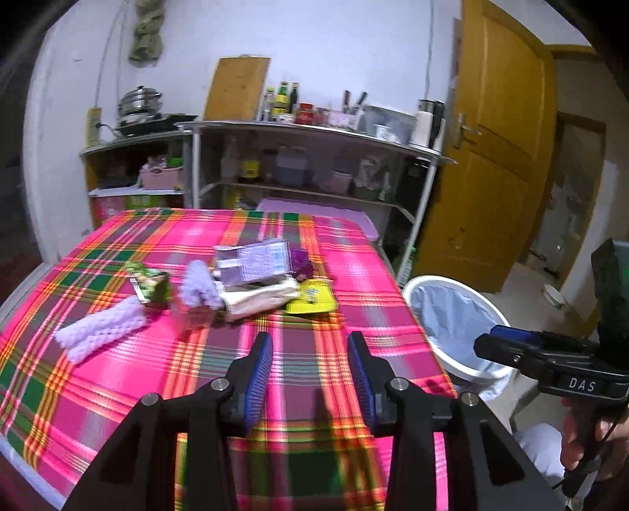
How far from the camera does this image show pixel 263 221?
47.7 cm

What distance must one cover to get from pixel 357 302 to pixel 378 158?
0.981 m

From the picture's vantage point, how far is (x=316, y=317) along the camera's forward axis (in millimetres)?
270

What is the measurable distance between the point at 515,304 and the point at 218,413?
1989mm

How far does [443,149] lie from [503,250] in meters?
0.795

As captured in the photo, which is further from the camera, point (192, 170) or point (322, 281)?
point (192, 170)

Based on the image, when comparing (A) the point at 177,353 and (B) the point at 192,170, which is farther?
(B) the point at 192,170

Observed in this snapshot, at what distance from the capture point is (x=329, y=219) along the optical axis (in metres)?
0.529

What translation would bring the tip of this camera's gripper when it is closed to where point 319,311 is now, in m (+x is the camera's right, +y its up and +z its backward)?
(0.008, -0.003, -0.121)

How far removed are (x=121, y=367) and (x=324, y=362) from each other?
19.9 cm

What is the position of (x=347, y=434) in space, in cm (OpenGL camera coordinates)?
(2.8, -12.5, -15.8)

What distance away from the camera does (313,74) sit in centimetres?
99.8

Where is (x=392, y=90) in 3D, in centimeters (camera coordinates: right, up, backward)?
(45.9, 105.5, -103.2)

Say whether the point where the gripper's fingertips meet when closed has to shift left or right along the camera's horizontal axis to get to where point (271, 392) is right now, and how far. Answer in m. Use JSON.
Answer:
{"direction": "left", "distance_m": 0.033}

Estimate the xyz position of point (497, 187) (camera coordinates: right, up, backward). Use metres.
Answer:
(1.026, 0.486, -0.982)

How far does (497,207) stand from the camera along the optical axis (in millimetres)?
1046

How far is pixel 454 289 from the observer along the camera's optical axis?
0.436 meters

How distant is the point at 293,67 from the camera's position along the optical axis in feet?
3.189

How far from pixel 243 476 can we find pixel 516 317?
1.785 meters

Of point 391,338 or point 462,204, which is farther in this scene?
point 462,204

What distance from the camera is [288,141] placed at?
1.145 meters

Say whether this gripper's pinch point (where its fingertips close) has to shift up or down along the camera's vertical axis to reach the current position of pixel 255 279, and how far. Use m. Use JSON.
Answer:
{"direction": "up", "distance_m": 0.030}

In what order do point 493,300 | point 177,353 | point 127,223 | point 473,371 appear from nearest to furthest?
point 177,353 → point 473,371 → point 127,223 → point 493,300

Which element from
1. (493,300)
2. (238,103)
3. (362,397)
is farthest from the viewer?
(493,300)

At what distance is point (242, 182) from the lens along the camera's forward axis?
117.1 cm

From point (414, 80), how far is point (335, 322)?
4.938 ft

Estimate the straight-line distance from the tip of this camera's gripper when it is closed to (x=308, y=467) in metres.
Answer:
0.102
